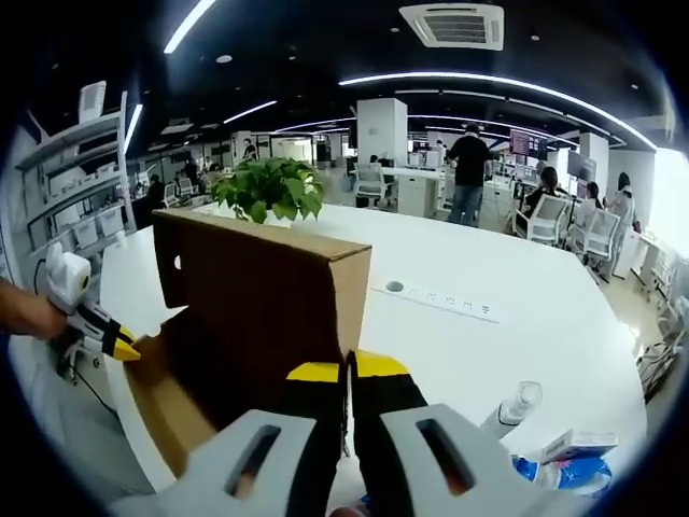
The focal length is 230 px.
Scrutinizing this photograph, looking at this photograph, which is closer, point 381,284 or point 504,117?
point 381,284

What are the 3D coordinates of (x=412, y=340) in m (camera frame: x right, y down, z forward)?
(0.115, 0.147, 0.355)

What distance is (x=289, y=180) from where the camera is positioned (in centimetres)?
61.5

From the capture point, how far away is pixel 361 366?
88 mm

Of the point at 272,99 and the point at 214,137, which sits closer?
the point at 272,99

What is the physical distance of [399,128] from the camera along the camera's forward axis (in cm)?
482.1

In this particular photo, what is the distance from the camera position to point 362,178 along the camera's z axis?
3.329 metres

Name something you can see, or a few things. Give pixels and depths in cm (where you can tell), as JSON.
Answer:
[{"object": "power strip", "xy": [436, 301], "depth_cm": 45.0}, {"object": "small bottle", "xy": [512, 408]}]

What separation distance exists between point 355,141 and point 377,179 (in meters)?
2.805

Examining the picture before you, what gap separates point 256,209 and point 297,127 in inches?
236.73

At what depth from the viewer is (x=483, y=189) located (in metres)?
2.404

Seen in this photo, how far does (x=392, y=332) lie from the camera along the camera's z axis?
378 mm

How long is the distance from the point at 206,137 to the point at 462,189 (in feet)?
21.440

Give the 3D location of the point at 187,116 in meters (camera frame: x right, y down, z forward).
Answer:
(-4.004, -3.503, 3.917)

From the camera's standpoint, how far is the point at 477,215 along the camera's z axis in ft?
8.351

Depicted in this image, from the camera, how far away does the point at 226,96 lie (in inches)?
140.27

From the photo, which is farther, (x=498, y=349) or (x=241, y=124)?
(x=241, y=124)

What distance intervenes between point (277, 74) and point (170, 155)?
3.796 m
